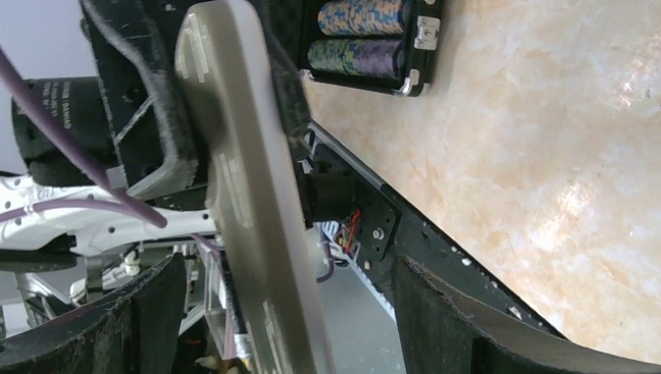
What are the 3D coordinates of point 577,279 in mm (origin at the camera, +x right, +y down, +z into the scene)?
(181, 68, 333)

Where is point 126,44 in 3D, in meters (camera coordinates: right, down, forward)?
(-0.061, -0.043, 0.129)

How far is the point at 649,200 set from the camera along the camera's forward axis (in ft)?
0.962

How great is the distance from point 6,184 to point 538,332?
44.2cm

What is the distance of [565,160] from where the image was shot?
33.8 cm

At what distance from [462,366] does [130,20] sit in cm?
13.9

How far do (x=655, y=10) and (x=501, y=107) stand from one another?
12.0 centimetres

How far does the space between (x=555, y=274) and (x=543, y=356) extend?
1.027 feet

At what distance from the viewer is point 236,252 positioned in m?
0.121

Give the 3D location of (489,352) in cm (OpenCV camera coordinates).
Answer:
(2.7, 2.8, 7.6)

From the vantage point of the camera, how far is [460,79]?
1.388 ft

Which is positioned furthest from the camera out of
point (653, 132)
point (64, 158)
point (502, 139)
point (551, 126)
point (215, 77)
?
point (502, 139)

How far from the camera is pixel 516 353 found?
72 mm

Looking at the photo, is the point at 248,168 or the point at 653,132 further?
the point at 653,132

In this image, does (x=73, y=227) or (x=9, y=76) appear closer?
(x=9, y=76)

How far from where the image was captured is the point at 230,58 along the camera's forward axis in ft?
0.341

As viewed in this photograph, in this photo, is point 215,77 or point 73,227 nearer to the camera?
point 215,77

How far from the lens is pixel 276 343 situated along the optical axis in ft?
0.394

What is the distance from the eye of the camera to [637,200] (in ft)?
0.982

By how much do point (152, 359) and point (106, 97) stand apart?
103 millimetres

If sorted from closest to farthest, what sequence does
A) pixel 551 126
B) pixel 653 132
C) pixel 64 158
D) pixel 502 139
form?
1. pixel 64 158
2. pixel 653 132
3. pixel 551 126
4. pixel 502 139

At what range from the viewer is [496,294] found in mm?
394

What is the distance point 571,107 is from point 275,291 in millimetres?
301
